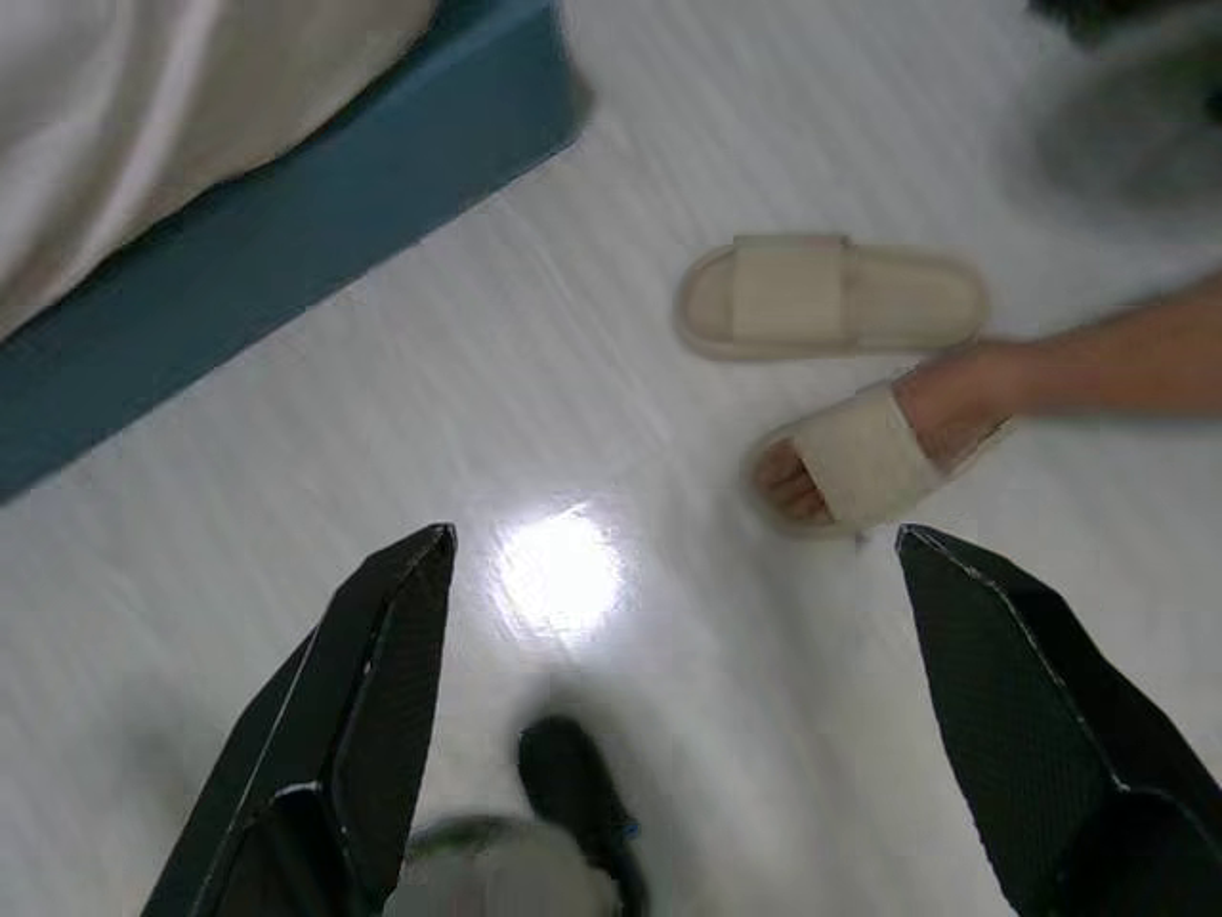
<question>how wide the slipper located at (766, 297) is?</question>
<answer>99 millimeters.</answer>
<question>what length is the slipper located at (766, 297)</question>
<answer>250 millimeters.</answer>
